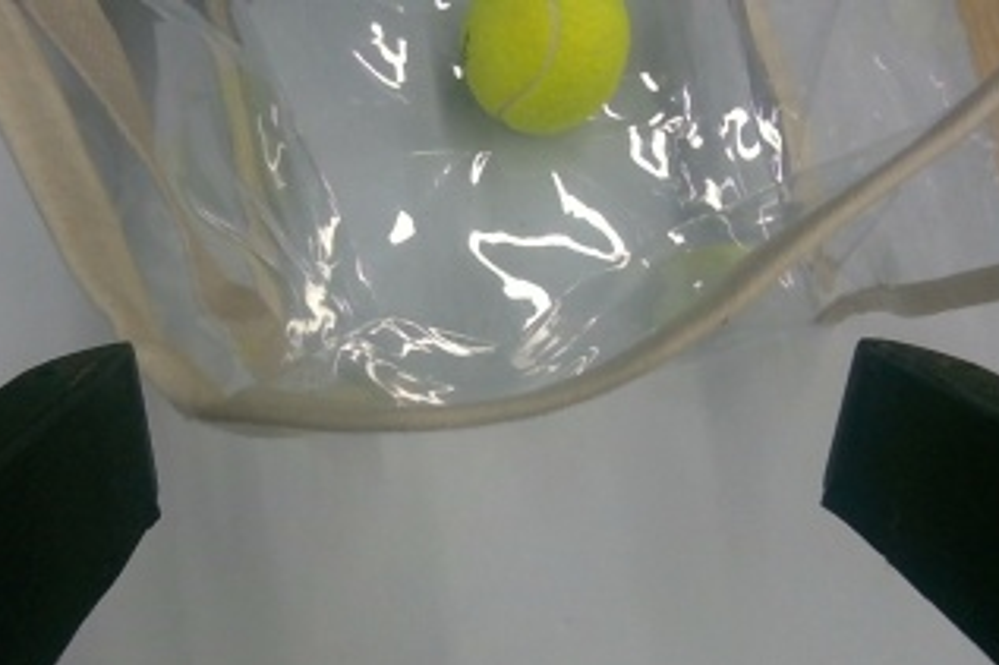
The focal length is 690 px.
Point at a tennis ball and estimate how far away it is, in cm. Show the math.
Pixel: (546, 45)
Opposite edges: (464, 67), (622, 67)
Size in the image = 622 - 464 = 158 px
Actual size ≈ 6.2 cm
Depth = focal length × actual size / size in the image = 690 × 6.2 / 158 = 27.1 cm
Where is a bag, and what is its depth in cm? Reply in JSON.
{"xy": [363, 263], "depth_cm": 30.0}
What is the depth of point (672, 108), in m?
0.315
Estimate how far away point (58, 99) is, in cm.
11.6
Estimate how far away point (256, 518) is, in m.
0.285
